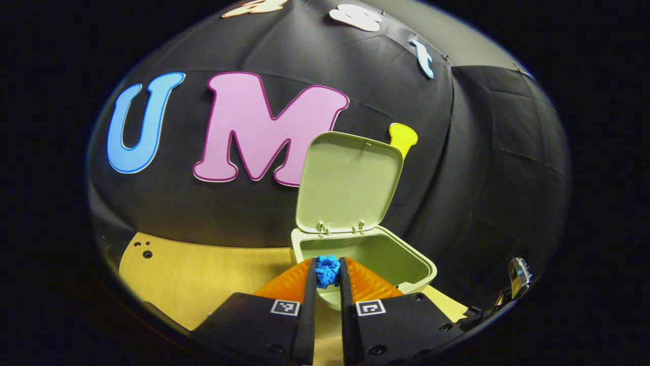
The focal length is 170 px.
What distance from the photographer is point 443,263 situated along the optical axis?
1.736 feet

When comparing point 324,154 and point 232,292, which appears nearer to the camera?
point 324,154

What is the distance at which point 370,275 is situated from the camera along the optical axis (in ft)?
0.339

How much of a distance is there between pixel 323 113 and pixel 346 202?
257 millimetres

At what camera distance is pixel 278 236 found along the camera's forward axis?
0.516 metres

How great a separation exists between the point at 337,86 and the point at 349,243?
441mm

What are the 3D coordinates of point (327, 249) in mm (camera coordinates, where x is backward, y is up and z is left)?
(-316, -143, -5)

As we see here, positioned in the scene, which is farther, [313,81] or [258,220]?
[258,220]

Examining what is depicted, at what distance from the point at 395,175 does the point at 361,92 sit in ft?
0.927

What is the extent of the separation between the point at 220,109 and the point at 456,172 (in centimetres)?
83.4

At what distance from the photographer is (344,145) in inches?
9.55

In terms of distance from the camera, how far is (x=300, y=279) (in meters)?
0.099

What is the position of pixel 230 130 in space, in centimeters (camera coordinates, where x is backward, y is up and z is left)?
(-30.7, 14.9, 21.7)

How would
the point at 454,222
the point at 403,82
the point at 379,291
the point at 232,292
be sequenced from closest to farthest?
1. the point at 379,291
2. the point at 232,292
3. the point at 403,82
4. the point at 454,222

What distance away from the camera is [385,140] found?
468 mm

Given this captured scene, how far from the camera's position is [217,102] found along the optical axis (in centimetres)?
26.1

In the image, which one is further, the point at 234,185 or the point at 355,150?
the point at 234,185

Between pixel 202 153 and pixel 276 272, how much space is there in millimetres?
460

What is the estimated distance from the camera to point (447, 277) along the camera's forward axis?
0.489 metres

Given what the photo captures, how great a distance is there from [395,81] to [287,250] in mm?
791

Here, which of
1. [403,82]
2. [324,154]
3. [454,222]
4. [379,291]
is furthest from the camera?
[454,222]

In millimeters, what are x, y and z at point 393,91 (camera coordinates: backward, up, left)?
(-392, 340, -211)

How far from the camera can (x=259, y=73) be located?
0.882 ft
